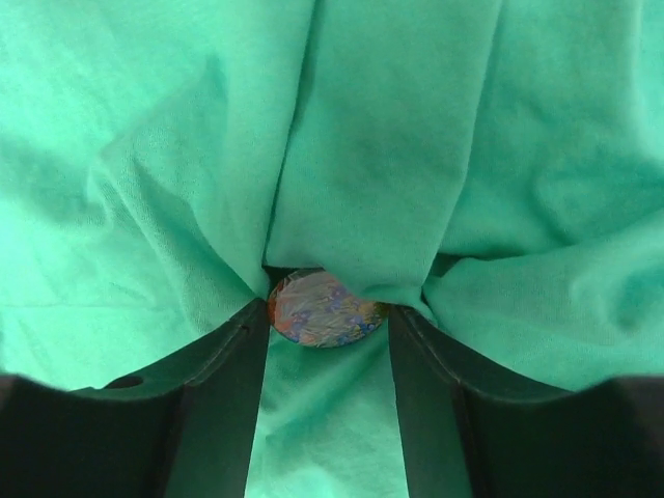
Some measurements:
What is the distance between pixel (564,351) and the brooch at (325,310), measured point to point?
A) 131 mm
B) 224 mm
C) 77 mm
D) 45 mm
C)
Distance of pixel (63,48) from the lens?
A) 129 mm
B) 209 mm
A)
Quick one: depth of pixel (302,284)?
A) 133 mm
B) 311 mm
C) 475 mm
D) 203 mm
A)
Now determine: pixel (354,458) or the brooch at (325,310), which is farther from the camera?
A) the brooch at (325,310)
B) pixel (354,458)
B)
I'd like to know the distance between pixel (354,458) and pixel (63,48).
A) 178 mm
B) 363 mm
A)
